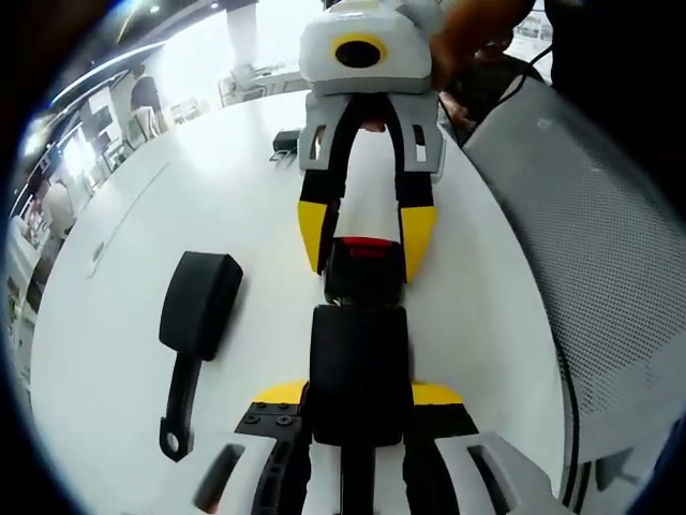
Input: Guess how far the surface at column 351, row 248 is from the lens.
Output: 14.4 cm
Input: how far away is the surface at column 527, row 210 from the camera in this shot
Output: 19.6 cm
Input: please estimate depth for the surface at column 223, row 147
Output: 30.7 cm
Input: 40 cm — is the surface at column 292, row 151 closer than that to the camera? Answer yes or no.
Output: yes
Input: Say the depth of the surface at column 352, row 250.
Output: 14.3 cm
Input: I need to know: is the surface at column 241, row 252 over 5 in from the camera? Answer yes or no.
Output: yes
